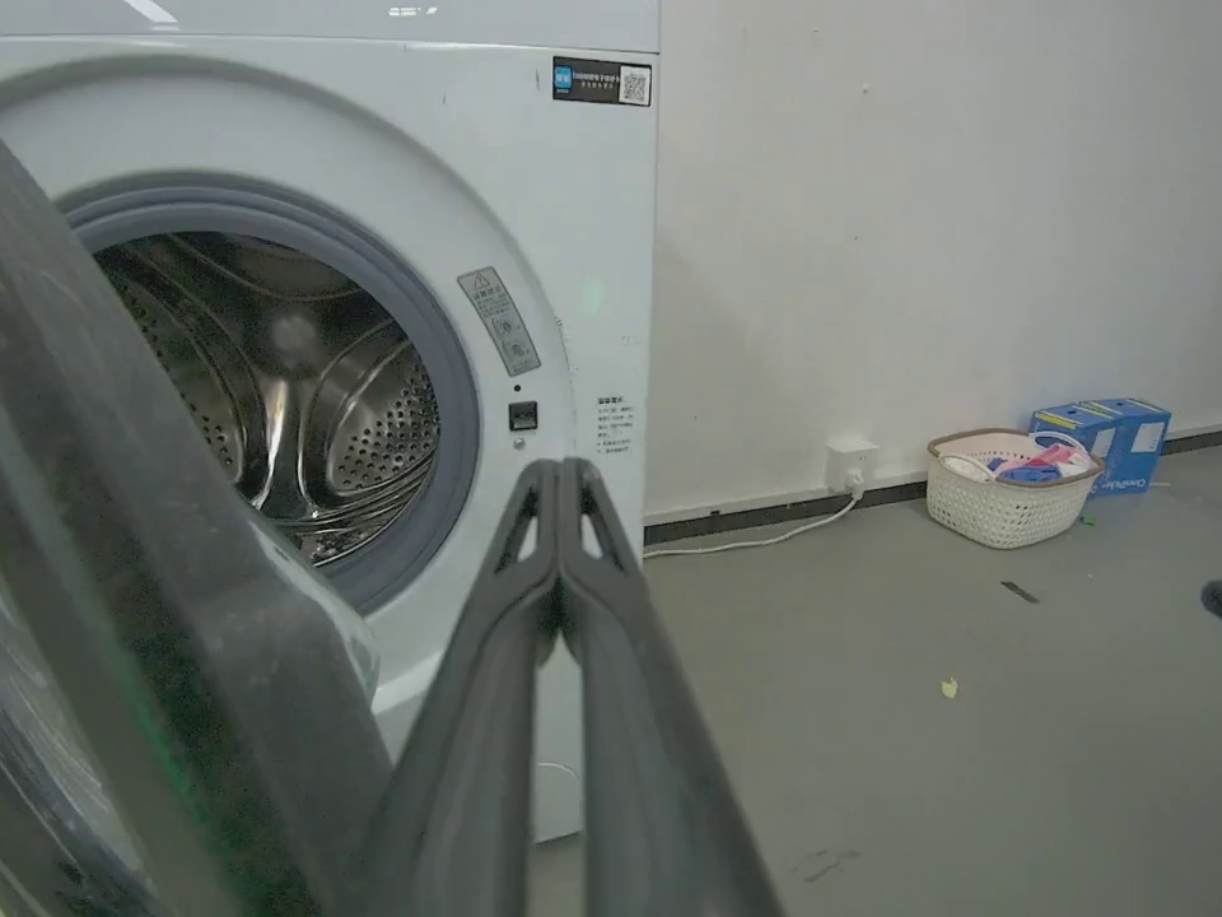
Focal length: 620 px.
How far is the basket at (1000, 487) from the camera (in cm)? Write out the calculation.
Physical span ≈ 29.9 cm
Edges: (931, 462), (1078, 515)
Span in the image = √((1078 - 931)² + (515 - 462)²) = 156 px
Distance from the camera = focal length × physical span / span in the image = 620 × 29.9 / 156 = 118.8 cm
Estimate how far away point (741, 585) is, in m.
1.087
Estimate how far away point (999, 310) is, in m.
1.236
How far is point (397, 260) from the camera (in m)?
0.414
